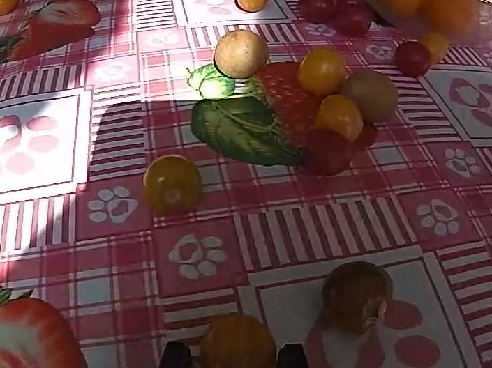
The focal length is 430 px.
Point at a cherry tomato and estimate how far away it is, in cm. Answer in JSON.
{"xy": [174, 183], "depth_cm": 14.6}
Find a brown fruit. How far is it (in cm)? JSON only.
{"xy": [356, 290], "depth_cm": 12.3}
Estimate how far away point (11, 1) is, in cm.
25.5
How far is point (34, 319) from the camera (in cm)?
13.3
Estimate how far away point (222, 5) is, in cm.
25.3
